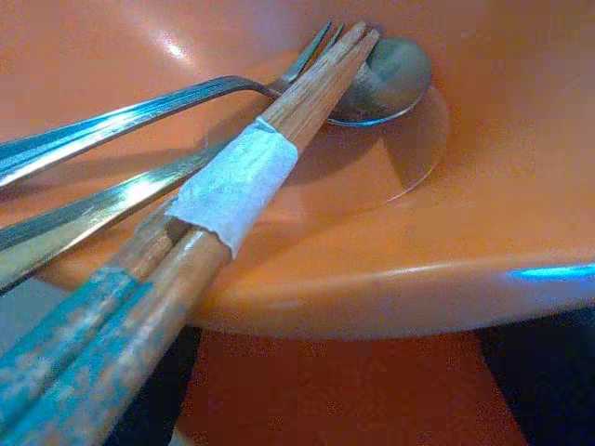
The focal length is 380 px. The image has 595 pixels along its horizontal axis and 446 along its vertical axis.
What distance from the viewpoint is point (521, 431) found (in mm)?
71

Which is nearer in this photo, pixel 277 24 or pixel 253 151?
pixel 253 151

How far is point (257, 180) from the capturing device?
2.64 inches

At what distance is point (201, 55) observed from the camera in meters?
0.140

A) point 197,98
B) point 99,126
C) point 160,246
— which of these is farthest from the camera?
point 197,98

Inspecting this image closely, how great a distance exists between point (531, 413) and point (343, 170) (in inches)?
3.03

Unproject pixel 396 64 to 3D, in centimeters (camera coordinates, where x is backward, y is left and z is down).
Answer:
(-12.9, -3.4, -5.5)

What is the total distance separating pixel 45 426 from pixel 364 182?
0.311ft

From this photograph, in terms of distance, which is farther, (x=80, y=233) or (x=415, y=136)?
(x=415, y=136)

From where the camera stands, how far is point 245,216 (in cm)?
6.3

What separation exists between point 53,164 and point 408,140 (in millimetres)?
100

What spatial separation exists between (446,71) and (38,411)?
0.140 metres

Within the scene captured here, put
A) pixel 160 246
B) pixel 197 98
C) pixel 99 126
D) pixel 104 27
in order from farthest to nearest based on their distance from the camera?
1. pixel 104 27
2. pixel 197 98
3. pixel 99 126
4. pixel 160 246

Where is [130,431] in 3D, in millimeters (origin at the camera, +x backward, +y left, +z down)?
(-63, 28, 35)

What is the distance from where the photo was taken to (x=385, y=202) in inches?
4.46

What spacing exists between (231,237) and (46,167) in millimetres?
46

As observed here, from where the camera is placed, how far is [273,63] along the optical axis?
0.145 metres

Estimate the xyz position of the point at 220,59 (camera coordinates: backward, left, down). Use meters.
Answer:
(-0.142, 0.029, -0.062)

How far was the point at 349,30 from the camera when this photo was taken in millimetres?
136

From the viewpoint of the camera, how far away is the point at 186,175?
0.081m

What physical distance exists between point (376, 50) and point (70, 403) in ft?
0.433

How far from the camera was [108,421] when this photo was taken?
0.051 metres

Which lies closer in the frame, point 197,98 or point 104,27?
point 197,98
